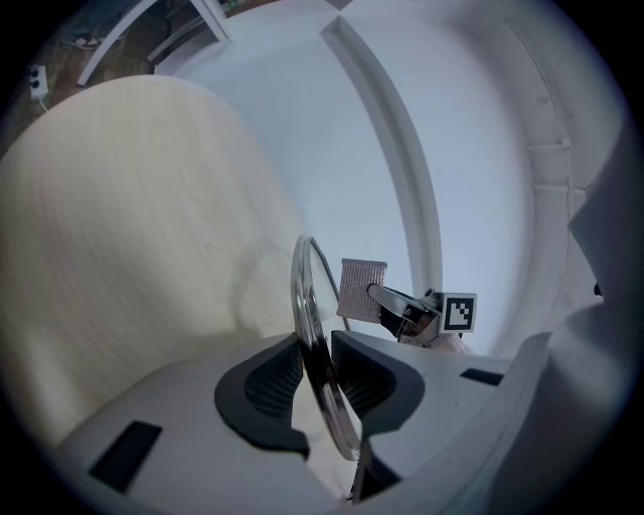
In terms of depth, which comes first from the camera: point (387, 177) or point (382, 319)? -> point (382, 319)
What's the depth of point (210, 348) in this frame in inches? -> 3.0
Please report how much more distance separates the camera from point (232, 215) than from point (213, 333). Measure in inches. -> 2.9
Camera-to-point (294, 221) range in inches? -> 20.4
